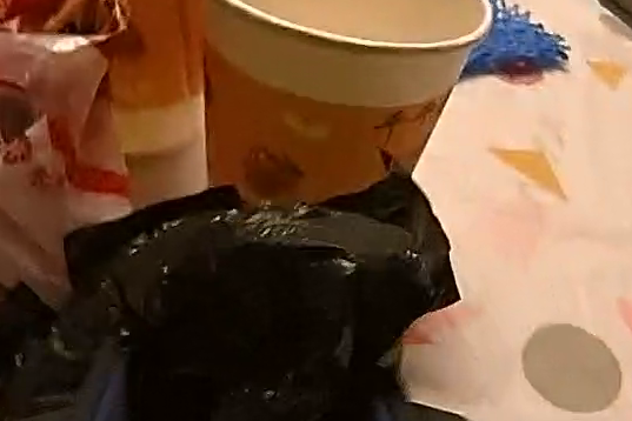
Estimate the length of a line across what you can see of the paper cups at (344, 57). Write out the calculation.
True size ~ 6.1 cm
Opposite edges: (204, 67), (474, 48)
Apparent size = sqrt((474 - 204)**2 + (67 - 48)**2) = 271 px
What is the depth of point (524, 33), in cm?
32.9
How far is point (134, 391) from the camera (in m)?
0.110
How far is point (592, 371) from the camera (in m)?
0.181
